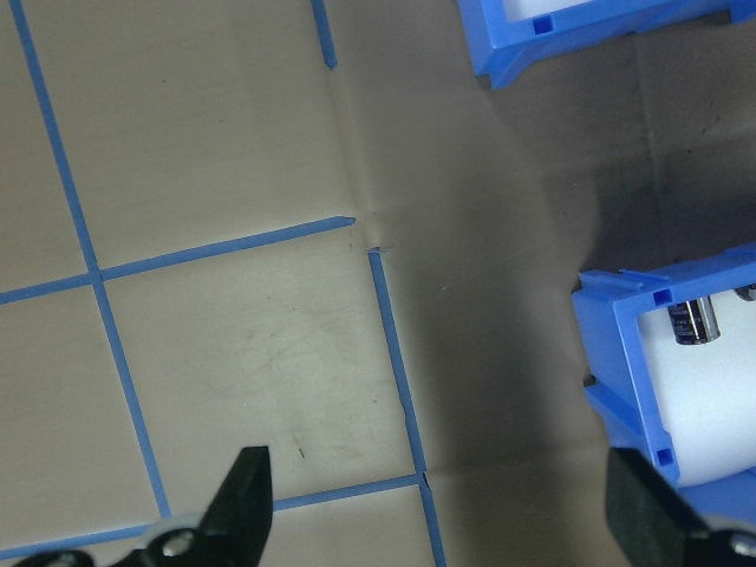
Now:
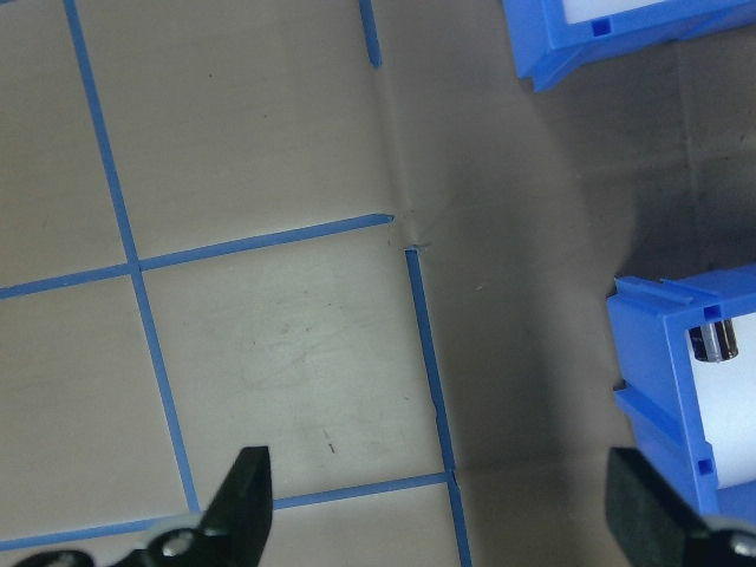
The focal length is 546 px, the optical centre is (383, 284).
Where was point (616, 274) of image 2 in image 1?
[580, 269]
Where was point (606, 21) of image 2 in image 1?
[548, 19]
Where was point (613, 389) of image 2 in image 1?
[583, 385]
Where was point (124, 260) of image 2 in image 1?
[85, 270]
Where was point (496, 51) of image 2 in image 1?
[453, 48]
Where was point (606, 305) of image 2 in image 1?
[571, 300]
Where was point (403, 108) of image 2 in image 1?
[360, 108]
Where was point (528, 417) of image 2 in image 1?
[498, 417]
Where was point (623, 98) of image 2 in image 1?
[582, 93]
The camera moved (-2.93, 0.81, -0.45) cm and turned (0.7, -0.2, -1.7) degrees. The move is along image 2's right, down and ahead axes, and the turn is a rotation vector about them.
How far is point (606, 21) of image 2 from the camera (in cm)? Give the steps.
Same point in image 1: (548, 19)
Lens distortion: small
Corrected for the turn = (548, 19) rotated by (-0.7, 0.2, 1.7) degrees = (557, 32)
Parallax in x = 557 - 606 = -49 px
Pixels from centre = 557 - 383 = 174 px
Depth = (focal length * move right - pixels from centre * move ahead) / parallax = (546 * (-2.93) - 174 * (-0.45)) / (-49) = (-1599.78 - (-78.3)) / (-49) = -1521.48 / (-49) = 31.1 cm
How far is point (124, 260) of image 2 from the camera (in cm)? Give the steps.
Same point in image 1: (85, 270)
Lens distortion: small
Corrected for the turn = (85, 270) rotated by (-0.7, 0.2, 1.7) degrees = (88, 268)
Parallax in x = 88 - 124 = -36 px
Pixels from centre = 88 - 383 = -295 px
Depth = (focal length * move right - pixels from centre * move ahead) / parallax = (546 * (-2.93) - (-295) * (-0.45)) / (-36) = (-1599.78 - 132.75) / (-36) = -1732.53 / (-36) = 48.1 cm
